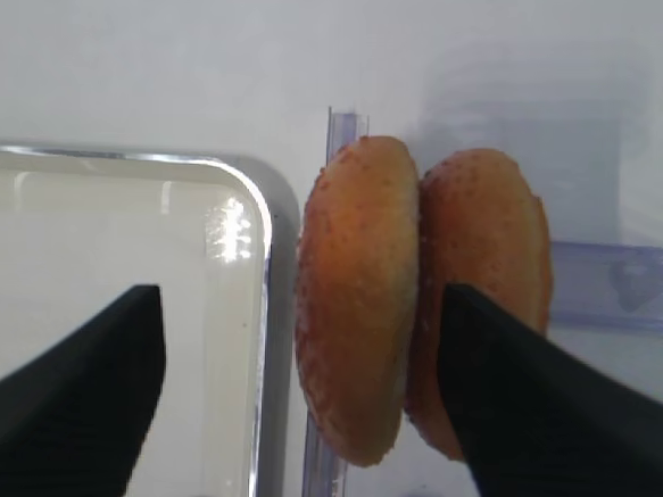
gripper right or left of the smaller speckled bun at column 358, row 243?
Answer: left
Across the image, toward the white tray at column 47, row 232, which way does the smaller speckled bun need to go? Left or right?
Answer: left
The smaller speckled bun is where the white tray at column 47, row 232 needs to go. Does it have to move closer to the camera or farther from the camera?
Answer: closer
